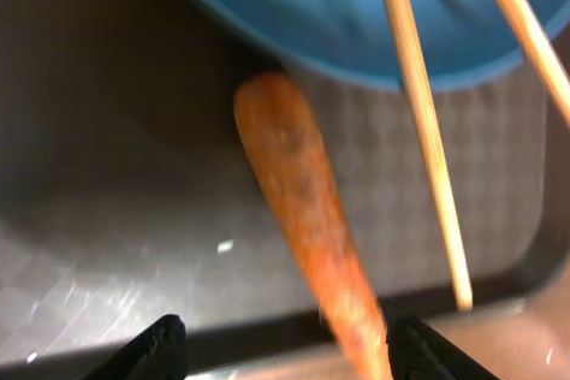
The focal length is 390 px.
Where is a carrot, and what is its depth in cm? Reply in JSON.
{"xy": [283, 141], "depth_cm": 13.1}
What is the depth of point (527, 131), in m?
0.202
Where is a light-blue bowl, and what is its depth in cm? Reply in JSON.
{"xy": [314, 19], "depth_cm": 15.4}
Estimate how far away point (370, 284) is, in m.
0.181
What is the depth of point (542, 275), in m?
0.205
